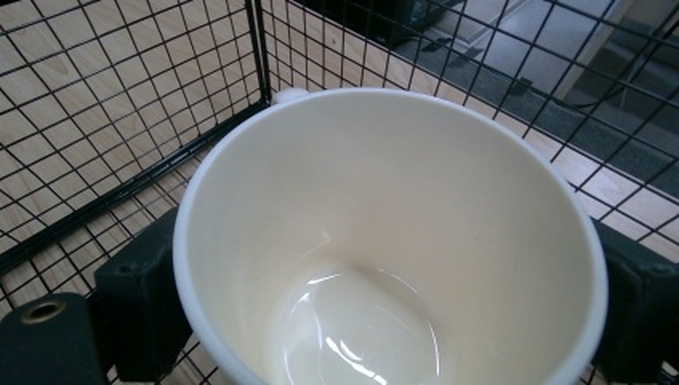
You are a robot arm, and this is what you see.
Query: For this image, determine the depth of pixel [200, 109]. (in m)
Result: 0.238m
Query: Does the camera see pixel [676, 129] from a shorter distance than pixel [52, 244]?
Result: nope
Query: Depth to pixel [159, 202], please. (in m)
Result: 0.190m
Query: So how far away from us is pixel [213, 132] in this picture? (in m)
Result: 0.215m
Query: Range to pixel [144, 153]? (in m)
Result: 0.212m
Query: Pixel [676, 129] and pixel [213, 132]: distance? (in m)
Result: 1.680m
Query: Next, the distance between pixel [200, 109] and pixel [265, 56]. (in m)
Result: 0.061m
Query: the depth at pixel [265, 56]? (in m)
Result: 0.213m
